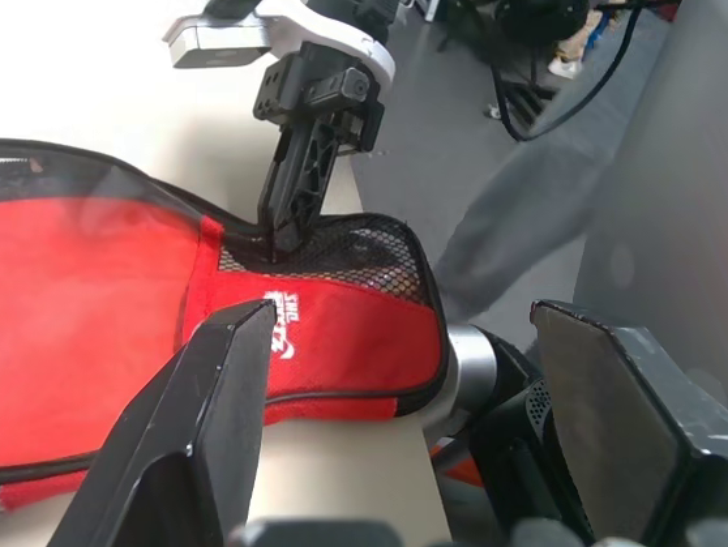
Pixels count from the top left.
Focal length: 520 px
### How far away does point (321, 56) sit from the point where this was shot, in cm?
23.9 cm.

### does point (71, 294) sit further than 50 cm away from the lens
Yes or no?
No.

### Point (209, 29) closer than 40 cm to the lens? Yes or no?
Yes.

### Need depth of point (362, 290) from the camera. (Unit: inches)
10.0 in.

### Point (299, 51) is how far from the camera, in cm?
23.9 cm.

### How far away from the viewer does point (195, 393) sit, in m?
0.068 m.

